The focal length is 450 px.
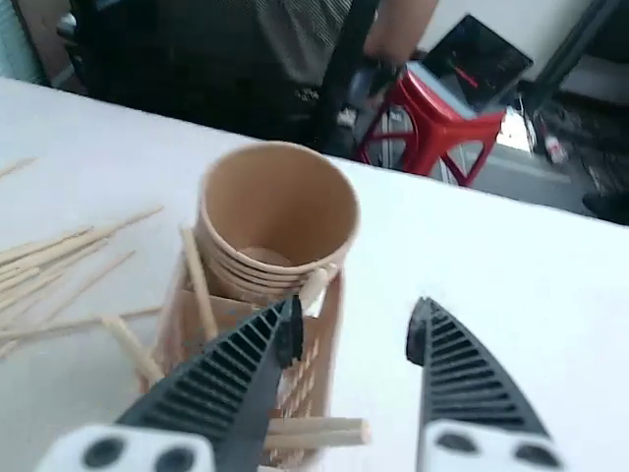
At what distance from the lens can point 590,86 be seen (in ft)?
6.68

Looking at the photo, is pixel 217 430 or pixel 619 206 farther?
pixel 619 206

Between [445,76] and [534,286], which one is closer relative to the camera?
[534,286]

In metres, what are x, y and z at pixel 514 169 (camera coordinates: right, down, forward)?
(0.814, -0.238, 1.779)

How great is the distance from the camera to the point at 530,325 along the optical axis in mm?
428

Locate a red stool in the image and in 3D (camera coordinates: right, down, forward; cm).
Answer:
(432, 109), at (30.8, -29.9, 111.5)

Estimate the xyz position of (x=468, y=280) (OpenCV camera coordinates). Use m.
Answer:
(0.157, 0.051, 0.443)

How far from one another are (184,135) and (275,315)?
0.39 metres

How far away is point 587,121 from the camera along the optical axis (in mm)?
2060

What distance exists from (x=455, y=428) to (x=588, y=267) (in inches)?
19.16

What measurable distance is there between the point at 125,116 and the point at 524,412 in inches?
18.78

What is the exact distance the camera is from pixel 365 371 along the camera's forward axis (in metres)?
0.37

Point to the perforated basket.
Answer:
[306, 384]

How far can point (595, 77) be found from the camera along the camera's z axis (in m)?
2.00

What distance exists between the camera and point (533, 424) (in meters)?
0.08

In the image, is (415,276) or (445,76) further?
(445,76)

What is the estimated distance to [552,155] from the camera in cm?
187.5

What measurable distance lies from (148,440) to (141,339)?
29.1 cm

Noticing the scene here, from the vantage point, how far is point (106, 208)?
411mm
